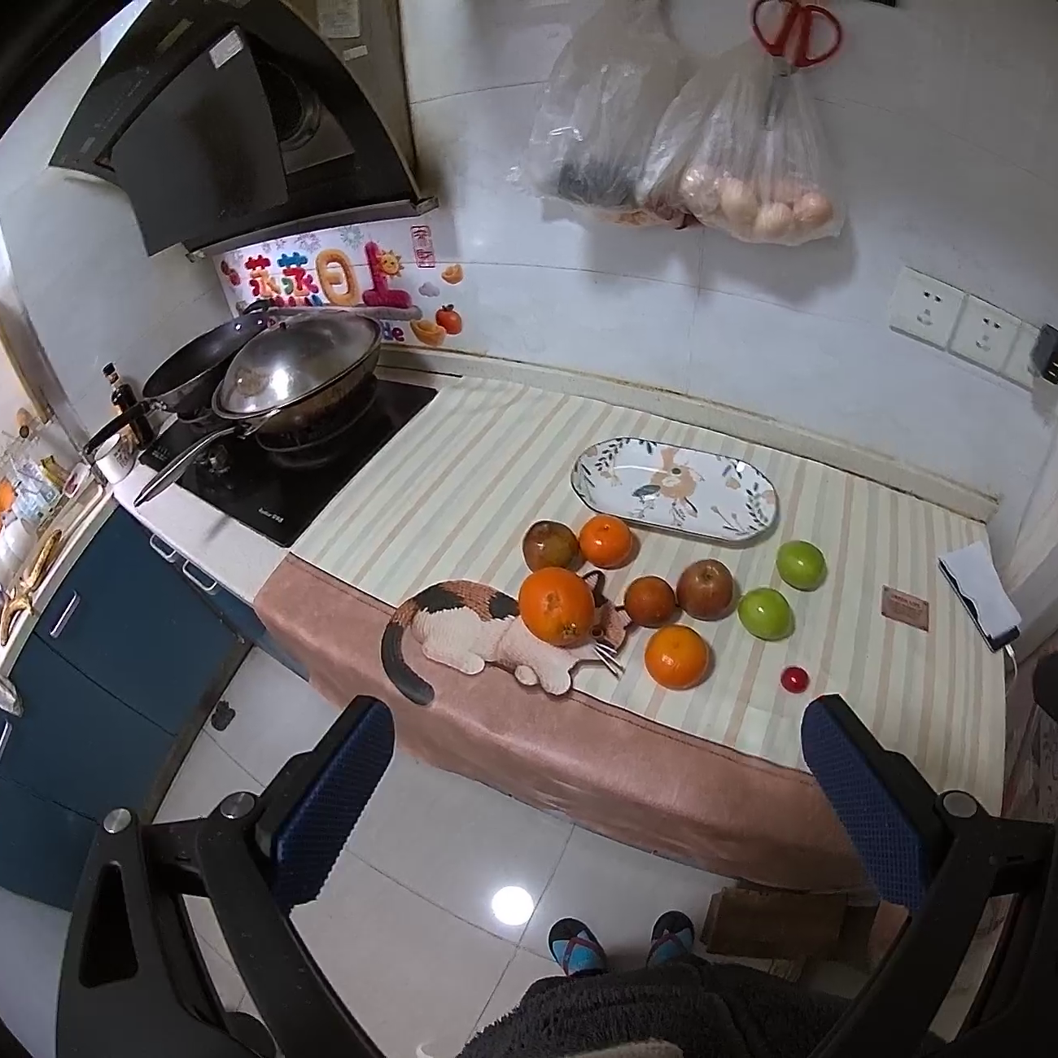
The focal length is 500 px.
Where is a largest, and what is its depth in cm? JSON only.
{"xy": [557, 607], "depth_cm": 49.2}
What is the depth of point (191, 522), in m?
0.673
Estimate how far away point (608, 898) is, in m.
0.972
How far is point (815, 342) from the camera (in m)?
0.599
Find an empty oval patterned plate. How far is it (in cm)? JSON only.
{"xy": [739, 522], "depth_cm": 64.1}
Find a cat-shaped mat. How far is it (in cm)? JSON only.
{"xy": [462, 631], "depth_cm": 55.3}
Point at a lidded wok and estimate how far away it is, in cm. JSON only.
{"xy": [299, 375], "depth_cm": 63.2}
